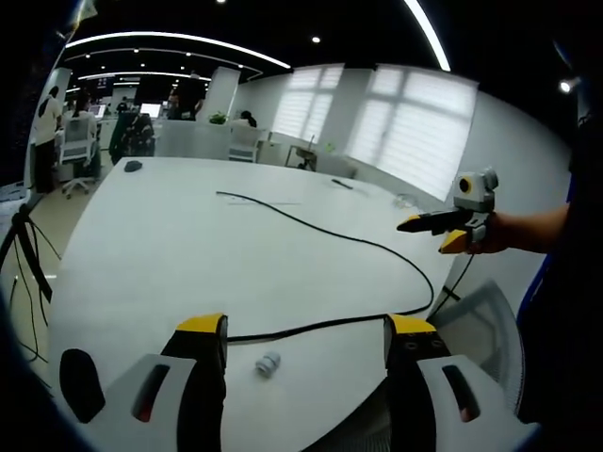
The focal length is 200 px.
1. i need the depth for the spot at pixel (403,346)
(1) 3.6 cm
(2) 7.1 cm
(2) 7.1 cm
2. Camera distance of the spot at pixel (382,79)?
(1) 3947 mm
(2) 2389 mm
(2) 2389 mm
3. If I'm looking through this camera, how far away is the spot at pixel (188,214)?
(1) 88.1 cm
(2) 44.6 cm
(2) 44.6 cm
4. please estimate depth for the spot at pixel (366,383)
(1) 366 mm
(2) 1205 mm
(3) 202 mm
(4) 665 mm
(3) 202 mm
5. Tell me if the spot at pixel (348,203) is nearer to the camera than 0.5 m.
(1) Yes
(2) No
(2) No
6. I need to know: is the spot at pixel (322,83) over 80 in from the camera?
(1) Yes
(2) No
(1) Yes
